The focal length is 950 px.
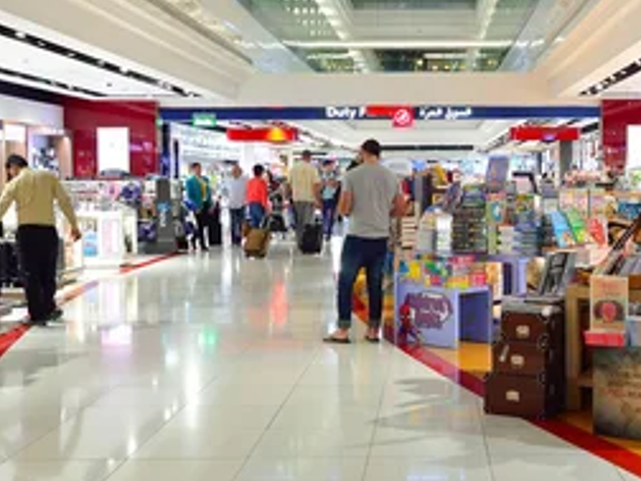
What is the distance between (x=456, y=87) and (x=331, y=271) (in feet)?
27.0

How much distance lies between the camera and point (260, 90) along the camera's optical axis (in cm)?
2192

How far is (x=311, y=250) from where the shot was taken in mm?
17391

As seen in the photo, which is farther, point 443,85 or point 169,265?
point 443,85

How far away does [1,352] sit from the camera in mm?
7810

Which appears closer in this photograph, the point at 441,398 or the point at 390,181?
the point at 441,398

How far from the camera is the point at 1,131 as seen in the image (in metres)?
19.2

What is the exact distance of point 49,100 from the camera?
70.0ft

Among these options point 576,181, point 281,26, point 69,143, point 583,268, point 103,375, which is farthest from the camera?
point 69,143

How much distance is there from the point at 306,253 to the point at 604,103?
8164mm

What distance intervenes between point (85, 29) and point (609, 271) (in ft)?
30.9

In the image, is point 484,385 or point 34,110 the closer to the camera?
point 484,385

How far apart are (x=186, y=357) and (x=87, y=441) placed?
7.69ft

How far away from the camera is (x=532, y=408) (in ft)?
17.0

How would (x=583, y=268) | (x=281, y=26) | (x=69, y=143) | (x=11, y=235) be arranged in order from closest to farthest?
(x=583, y=268) → (x=11, y=235) → (x=281, y=26) → (x=69, y=143)

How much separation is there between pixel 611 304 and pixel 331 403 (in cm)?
187

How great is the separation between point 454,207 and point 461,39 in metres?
13.3

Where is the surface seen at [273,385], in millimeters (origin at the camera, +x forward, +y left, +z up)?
(6323, 291, -944)

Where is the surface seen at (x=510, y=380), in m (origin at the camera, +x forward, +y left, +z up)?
(5.22, -1.06, -0.78)

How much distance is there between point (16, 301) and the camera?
10423mm

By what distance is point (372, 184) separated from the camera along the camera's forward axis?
300 inches

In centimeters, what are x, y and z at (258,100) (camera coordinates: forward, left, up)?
(2198, 137, 319)

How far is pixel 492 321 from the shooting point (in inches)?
303
